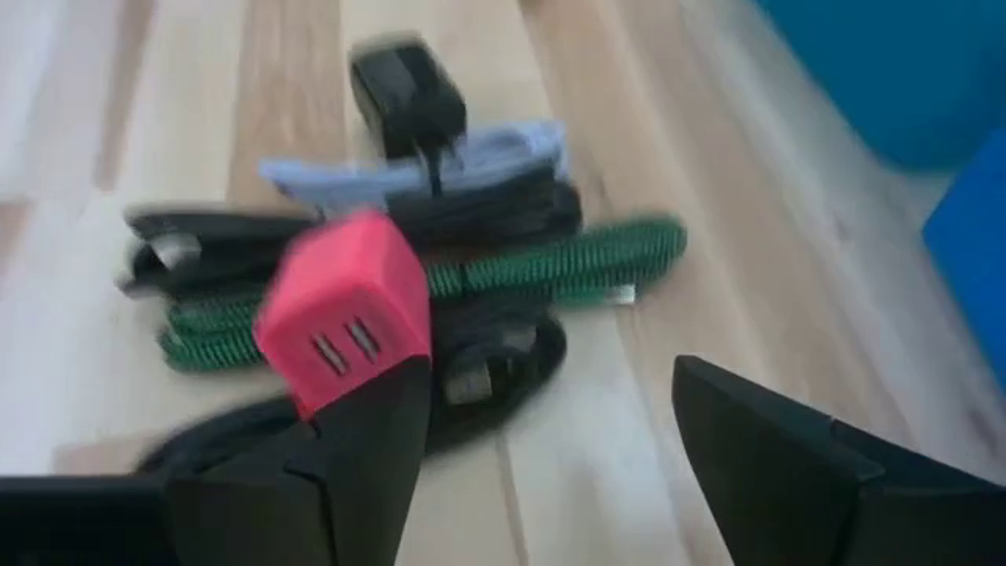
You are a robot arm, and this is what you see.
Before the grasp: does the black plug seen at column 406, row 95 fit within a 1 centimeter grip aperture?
No.
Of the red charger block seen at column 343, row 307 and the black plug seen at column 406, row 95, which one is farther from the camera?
black plug
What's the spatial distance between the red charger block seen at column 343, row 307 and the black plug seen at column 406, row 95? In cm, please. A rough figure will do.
10
